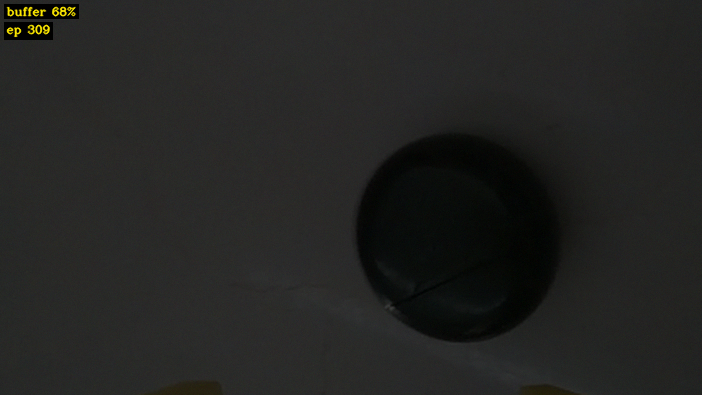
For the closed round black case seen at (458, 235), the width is 4.7 centimeters.
